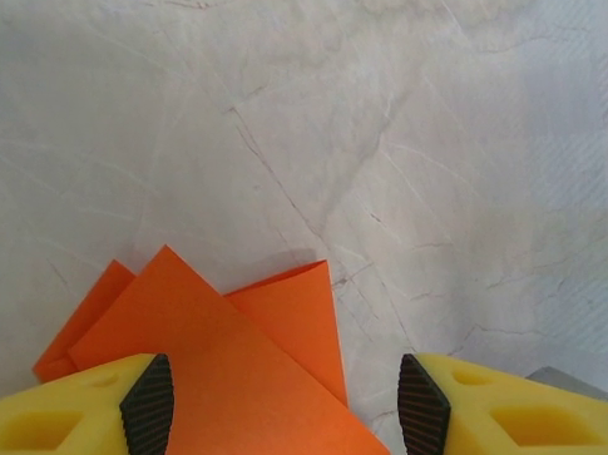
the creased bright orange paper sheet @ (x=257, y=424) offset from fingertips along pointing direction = 0.5 in
